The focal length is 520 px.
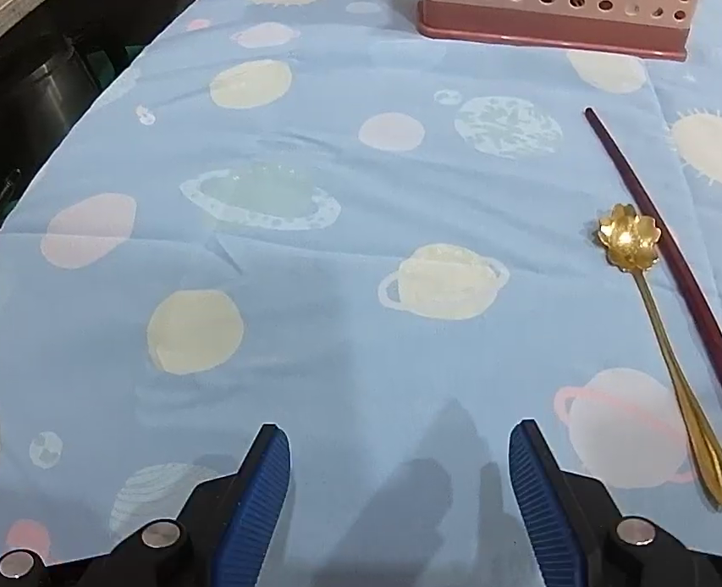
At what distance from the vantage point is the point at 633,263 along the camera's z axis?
0.586ft

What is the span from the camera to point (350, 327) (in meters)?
0.17

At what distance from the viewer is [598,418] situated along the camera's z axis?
0.483 feet

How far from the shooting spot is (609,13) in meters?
0.26

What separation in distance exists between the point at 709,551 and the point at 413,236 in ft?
0.50

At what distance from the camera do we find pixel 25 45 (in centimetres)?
44.9

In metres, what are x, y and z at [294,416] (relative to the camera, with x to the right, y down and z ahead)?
(-0.021, 0.037, 0.154)

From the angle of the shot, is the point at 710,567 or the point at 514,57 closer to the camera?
the point at 710,567

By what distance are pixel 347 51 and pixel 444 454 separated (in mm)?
234

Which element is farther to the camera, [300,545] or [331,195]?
[331,195]

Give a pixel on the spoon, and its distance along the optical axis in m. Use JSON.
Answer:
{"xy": [658, 323], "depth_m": 0.165}

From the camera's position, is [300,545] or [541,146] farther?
[541,146]

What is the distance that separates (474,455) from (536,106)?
18.1cm

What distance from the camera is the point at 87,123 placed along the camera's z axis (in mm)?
259

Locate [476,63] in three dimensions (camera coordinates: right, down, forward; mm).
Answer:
(63, -129, 267)

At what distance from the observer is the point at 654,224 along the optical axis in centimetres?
18.8

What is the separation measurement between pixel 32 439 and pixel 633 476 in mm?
199

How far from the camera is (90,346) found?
173 millimetres
